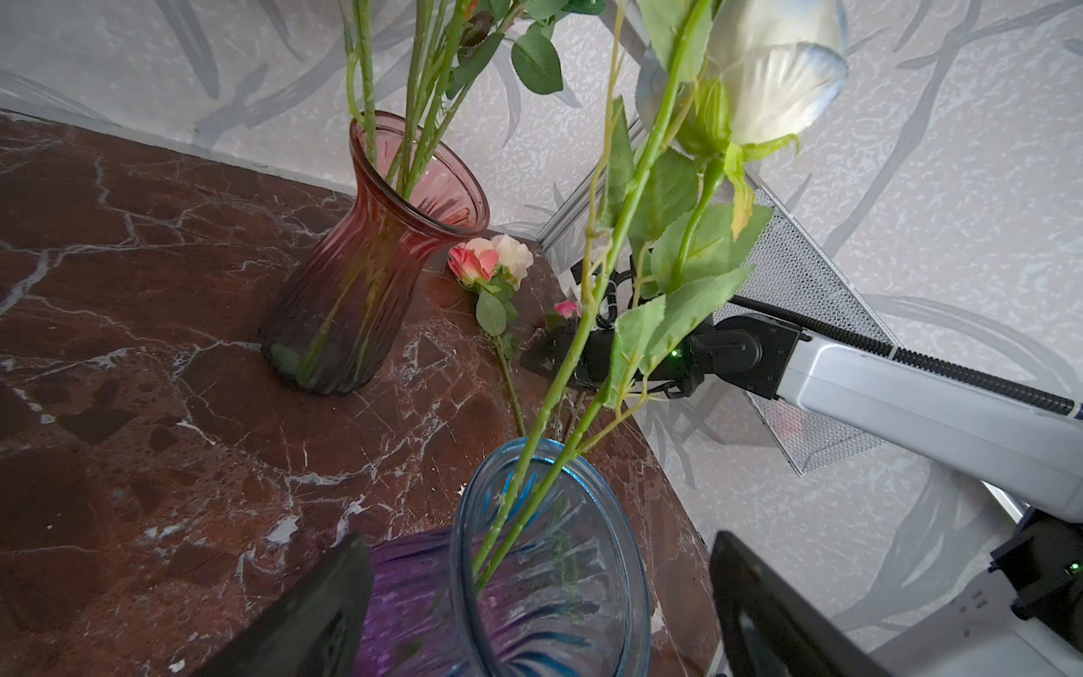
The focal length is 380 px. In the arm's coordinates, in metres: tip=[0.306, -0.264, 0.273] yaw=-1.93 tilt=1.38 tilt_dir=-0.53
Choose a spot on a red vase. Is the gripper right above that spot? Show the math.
Red vase: pixel (375, 253)
Going straight down, the gripper lands: below the picture
Gap right in the picture ~ -0.066 m
Gap up in the picture ~ 0.198 m
Picture right, in the arm's axes = (cos(yaw), sin(yaw)) = (cos(-1.93), sin(-1.93)) = (-0.352, -0.936)
Picture up, in the arm's axes = (-sin(yaw), cos(yaw)) = (0.936, -0.352)
Move = gap right * picture right + gap up * picture up = -0.066 * (-0.352, -0.936) + 0.198 * (0.936, -0.352) = (0.209, -0.008) m
New position = tip + move = (0.306, -0.264) + (0.209, -0.008) = (0.515, -0.272) m
Distance to move = sqrt(0.209**2 + (-0.008)**2) = 0.209 m
Lined up (within 0.02 m)? 0.209 >= 0.02, so no
